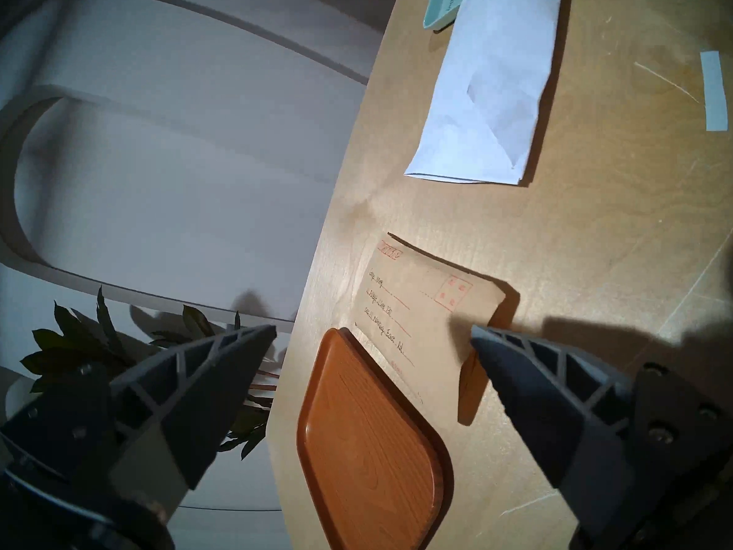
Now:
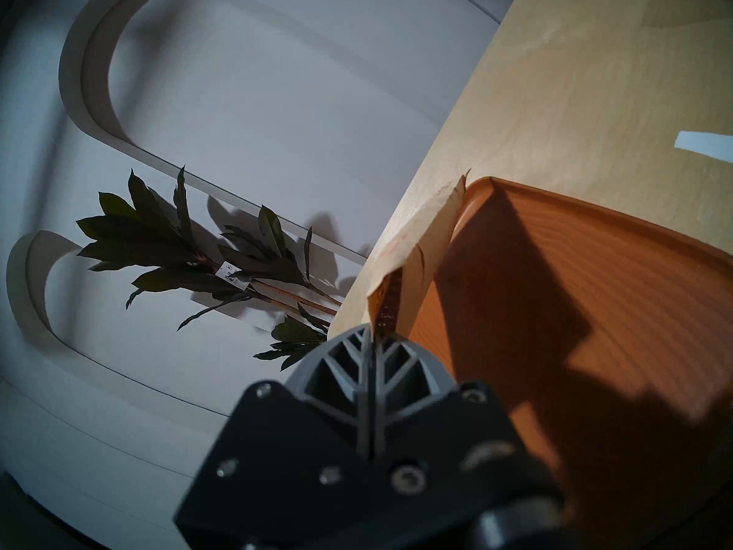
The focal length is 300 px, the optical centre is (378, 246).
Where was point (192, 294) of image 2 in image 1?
hidden
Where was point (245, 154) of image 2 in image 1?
[156, 254]
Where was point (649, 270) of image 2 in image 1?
[396, 422]
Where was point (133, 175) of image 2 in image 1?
[57, 306]
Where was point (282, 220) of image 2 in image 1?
[208, 310]
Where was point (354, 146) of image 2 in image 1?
[262, 222]
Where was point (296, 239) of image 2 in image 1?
[225, 327]
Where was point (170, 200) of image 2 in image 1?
[95, 318]
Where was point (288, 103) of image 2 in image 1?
[189, 197]
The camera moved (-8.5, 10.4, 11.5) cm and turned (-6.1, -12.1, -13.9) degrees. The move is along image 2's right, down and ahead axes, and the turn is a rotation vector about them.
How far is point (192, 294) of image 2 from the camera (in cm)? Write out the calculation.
Same point in image 1: hidden, so can't triangulate
Depth ≈ 135.1 cm
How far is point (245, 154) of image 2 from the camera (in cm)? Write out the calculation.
Same point in image 1: (156, 254)
Lens distortion: too large to triangulate
Depth ≈ 136.2 cm
